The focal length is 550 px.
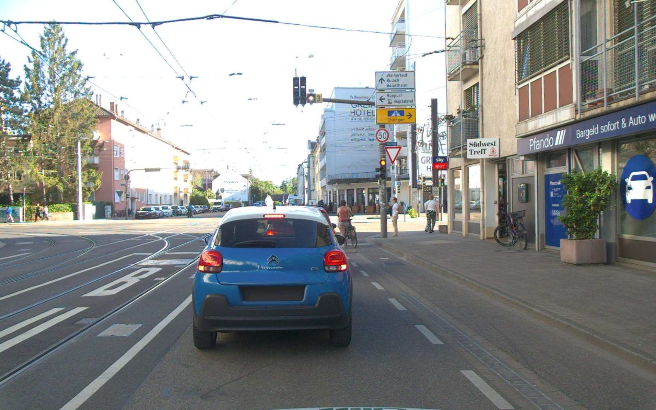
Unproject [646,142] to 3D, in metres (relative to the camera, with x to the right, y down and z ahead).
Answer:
(7.56, -1.40, 13.07)

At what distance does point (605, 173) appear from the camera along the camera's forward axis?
11152 millimetres

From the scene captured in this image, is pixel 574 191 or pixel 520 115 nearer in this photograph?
pixel 574 191

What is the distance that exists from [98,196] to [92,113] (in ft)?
42.2

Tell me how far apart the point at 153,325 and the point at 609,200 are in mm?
9218

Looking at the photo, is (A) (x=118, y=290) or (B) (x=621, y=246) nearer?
(A) (x=118, y=290)

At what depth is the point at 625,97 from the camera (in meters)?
9.97

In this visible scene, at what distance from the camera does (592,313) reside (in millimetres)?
7024

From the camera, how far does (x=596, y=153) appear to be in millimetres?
12175

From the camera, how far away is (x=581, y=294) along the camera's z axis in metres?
8.12

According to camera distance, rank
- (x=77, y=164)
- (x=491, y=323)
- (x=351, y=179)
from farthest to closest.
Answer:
1. (x=351, y=179)
2. (x=77, y=164)
3. (x=491, y=323)

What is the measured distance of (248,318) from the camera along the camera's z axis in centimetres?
550

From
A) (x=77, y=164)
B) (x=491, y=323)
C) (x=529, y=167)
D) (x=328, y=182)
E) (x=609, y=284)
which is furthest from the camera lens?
(x=328, y=182)

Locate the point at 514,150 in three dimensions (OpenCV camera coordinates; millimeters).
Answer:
(5555, -1563, 16468)

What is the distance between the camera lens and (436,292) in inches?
381

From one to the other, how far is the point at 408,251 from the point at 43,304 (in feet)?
32.5

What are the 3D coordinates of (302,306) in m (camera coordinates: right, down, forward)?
(-0.25, 0.96, 5.50)

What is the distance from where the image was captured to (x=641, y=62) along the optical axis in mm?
9493

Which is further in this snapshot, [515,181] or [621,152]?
[515,181]

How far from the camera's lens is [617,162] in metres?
11.4

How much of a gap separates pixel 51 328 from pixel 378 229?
2391 centimetres

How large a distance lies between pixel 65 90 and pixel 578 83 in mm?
60939

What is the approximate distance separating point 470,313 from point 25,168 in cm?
7119
